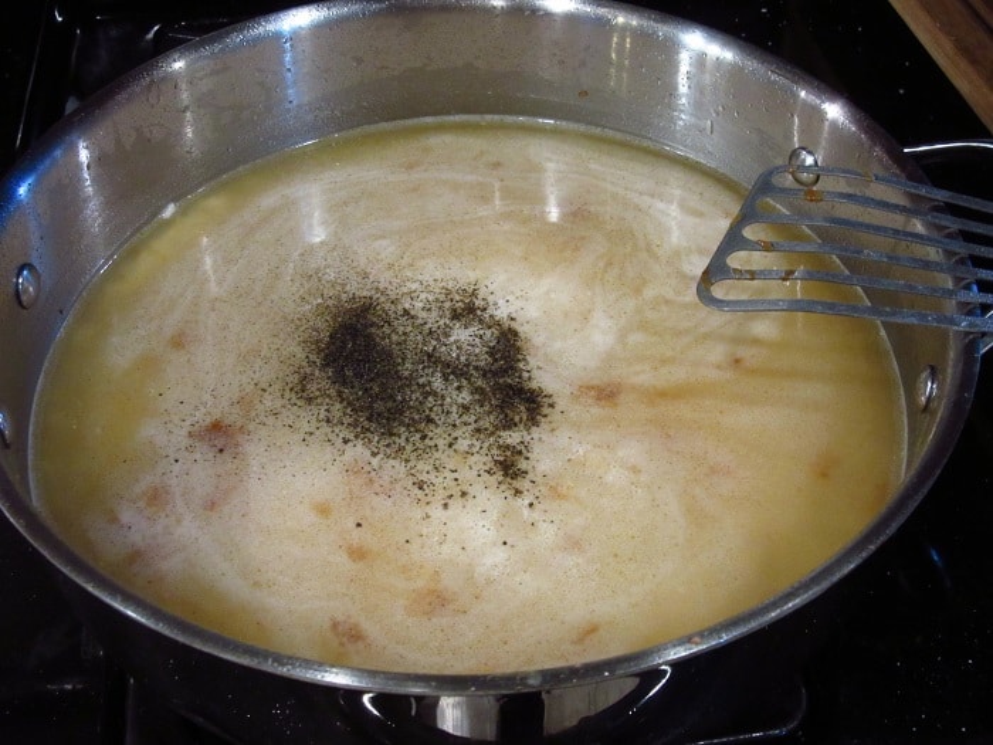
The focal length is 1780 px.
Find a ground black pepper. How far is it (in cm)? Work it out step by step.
Location: (424, 379)
Edge pixels: (305, 325), (532, 433)
Span in pixels = sqrt((532 - 305)^2 + (433 - 325)^2) = 251 px
True span: about 7.5 cm
Depth = focal length * true span / span in pixels = 1780 * 7.5 / 251 = 53.2 cm
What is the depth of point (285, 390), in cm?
53.0
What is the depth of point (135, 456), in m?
0.515
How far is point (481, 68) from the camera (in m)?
0.603
